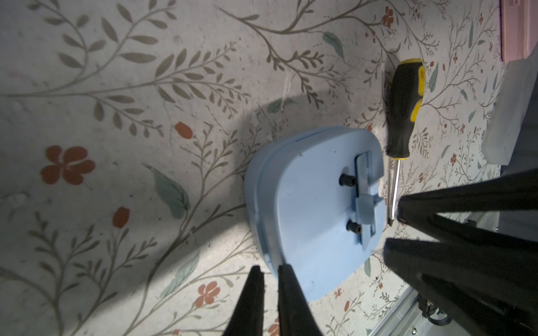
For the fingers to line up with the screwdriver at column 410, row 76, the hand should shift 12cm to the right.
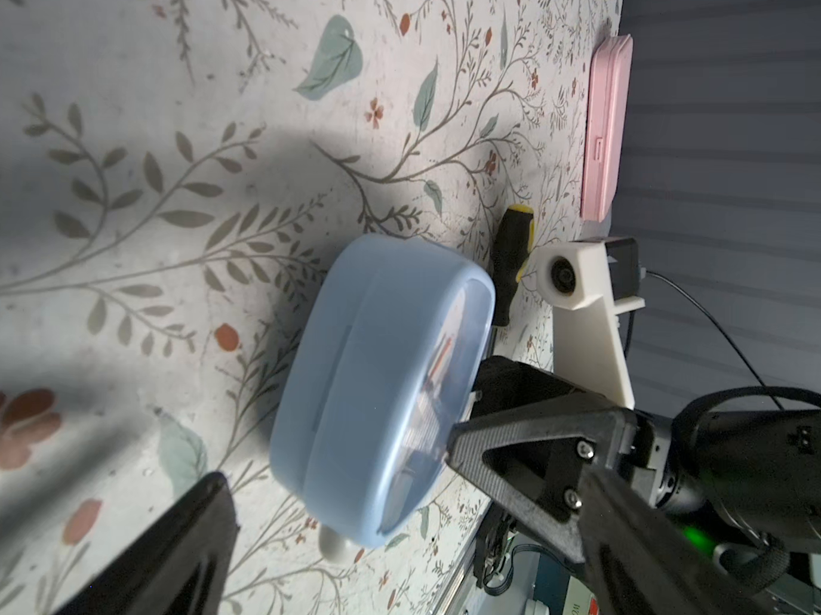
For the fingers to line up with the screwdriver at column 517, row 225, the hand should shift 8cm to the right.
